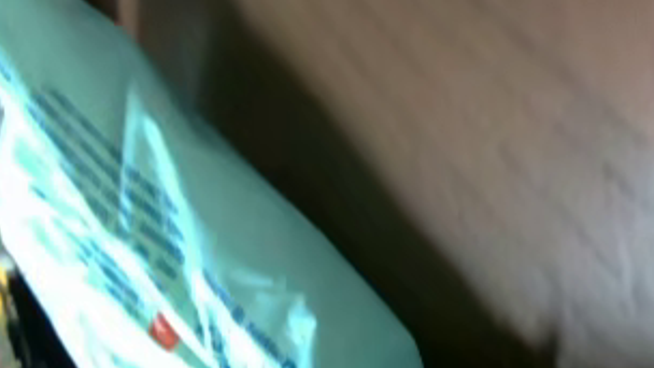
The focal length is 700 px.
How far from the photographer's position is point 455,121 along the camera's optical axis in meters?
0.066

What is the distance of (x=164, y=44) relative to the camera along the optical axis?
13.9cm

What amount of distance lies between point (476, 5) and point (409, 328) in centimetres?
3.9

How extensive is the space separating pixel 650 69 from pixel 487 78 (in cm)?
1.6

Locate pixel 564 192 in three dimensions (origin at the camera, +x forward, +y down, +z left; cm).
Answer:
(5.5, 0.1, -1.9)

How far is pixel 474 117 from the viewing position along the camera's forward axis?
63mm

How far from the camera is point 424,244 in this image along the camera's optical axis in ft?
0.244

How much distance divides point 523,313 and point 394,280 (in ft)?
0.070

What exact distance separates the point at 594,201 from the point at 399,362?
34 mm

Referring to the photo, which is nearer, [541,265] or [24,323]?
[541,265]

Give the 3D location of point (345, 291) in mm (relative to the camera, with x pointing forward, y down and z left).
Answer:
(85, 13, -2)

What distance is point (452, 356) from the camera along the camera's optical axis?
0.075 m

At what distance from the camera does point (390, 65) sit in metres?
0.073

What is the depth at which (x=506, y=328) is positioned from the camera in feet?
0.214

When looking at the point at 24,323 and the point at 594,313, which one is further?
the point at 24,323

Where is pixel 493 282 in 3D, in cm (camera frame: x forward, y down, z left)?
(6.6, 0.9, -1.6)

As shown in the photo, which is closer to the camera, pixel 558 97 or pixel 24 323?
pixel 558 97

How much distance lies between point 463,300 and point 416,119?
19 mm

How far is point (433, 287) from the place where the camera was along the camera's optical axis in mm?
75

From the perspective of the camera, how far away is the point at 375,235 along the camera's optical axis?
0.083m
